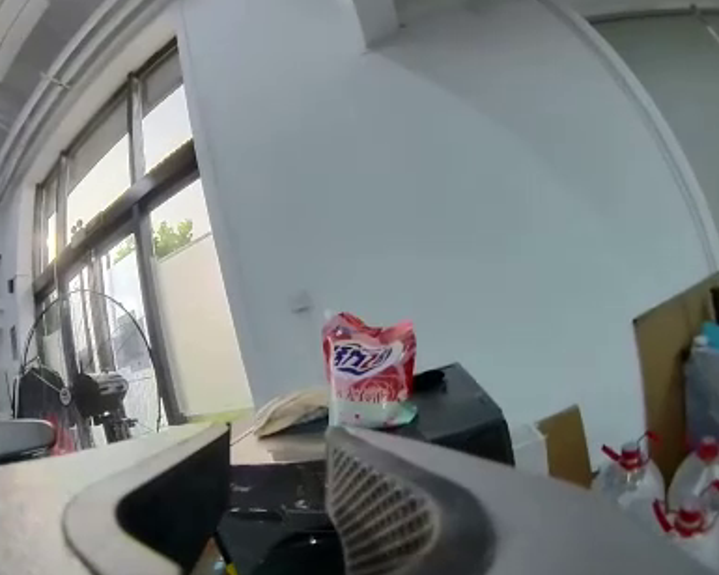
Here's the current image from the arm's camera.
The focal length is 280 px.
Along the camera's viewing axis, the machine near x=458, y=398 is 2 feet out.
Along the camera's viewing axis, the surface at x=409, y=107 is 4 feet out.
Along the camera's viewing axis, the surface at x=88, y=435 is 6 feet out.
